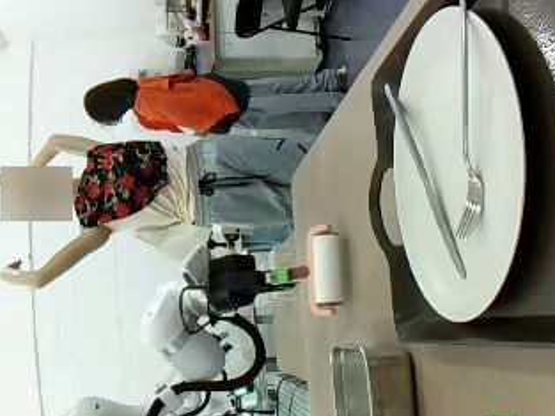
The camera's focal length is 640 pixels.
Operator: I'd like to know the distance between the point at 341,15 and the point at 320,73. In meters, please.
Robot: 0.64
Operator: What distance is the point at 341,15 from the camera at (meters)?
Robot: 3.87
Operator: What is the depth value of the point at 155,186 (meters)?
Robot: 2.04
